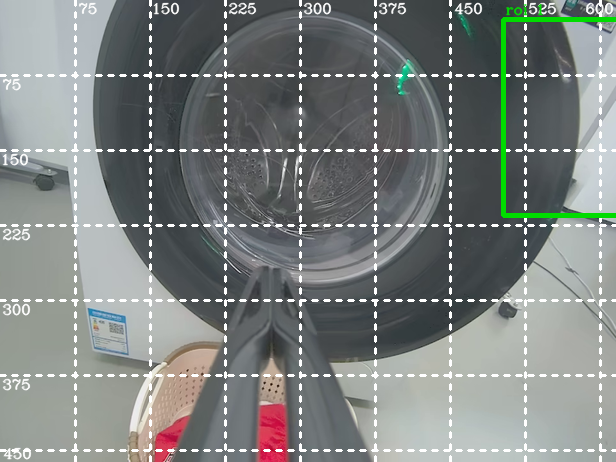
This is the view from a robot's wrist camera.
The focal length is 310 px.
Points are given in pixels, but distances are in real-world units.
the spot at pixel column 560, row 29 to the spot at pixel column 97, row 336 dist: 66.2 centimeters.
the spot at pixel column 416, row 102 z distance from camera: 35.8 centimeters.
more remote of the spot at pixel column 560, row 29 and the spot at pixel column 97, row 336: The spot at pixel column 97, row 336.
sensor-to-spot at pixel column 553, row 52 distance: 25.8 centimeters.
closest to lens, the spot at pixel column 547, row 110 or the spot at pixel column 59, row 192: The spot at pixel column 547, row 110.
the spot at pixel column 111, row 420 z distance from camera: 41.5 centimeters.
